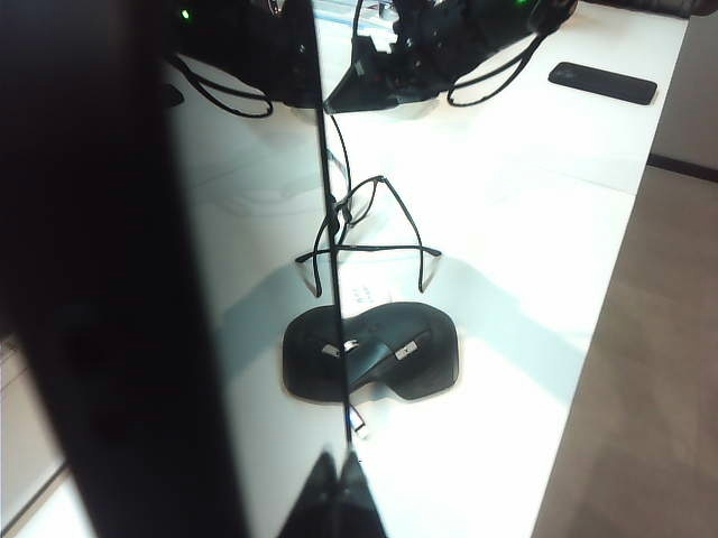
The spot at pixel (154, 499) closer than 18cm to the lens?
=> No
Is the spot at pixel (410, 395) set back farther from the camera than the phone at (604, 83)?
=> No
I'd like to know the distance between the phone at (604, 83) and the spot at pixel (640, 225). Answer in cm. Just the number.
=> 109.5
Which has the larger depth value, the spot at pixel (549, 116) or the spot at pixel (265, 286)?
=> spot at pixel (549, 116)
